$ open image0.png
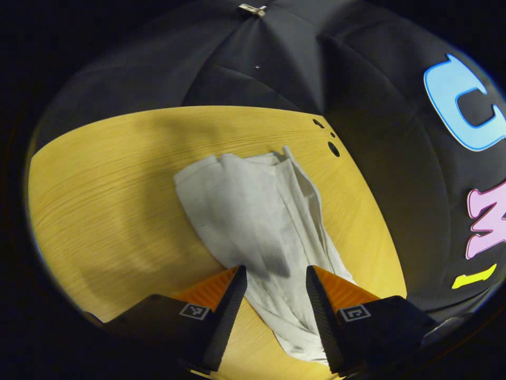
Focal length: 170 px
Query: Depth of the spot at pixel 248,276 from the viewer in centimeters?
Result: It's roughly 13.7 cm from the lens.
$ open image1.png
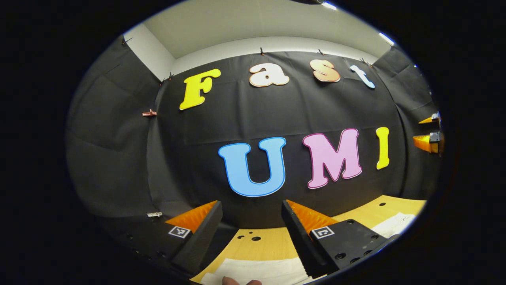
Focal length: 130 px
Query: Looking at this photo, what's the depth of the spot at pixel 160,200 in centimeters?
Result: It's 59.3 cm away.
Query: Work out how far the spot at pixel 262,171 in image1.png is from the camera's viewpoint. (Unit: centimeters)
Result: The depth is 56.0 cm.
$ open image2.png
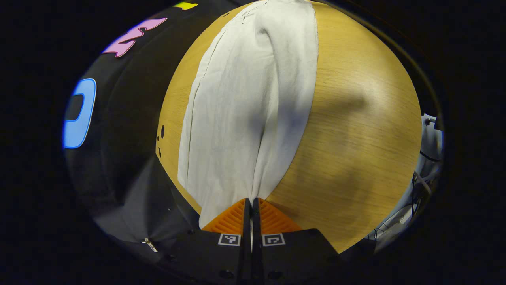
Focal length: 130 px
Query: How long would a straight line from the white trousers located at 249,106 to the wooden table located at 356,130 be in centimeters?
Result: 11.2 cm
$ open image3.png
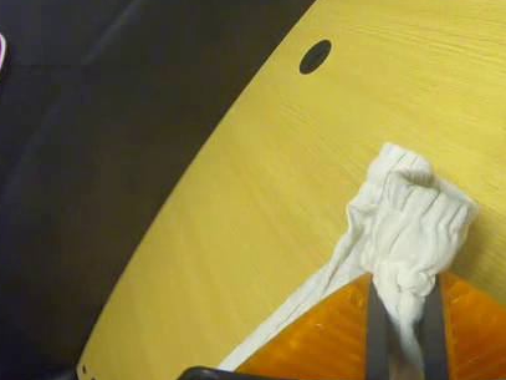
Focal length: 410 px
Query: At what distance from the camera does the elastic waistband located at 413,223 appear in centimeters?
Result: Roughly 15.0 cm from the viewpoint.
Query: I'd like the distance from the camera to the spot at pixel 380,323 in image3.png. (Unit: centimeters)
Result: 11.3 cm or so.
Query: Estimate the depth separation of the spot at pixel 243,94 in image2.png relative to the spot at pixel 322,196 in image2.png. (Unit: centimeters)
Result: Roughly 4.9 cm farther from the camera.
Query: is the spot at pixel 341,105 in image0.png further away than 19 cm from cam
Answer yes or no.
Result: Yes.
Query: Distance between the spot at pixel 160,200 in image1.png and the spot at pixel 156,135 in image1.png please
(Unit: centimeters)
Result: About 48.5 cm.
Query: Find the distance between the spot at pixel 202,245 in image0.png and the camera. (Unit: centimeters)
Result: Its depth is about 13.9 cm.
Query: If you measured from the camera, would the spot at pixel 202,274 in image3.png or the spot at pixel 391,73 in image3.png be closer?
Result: The spot at pixel 391,73 in image3.png is closer to the camera.
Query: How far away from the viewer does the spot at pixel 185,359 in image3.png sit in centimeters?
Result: About 39.5 cm from the camera.
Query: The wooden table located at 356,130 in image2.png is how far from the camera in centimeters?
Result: It's roughly 7.6 cm from the lens.
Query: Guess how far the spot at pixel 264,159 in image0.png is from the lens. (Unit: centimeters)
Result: The spot at pixel 264,159 in image0.png sits about 22.1 cm away.
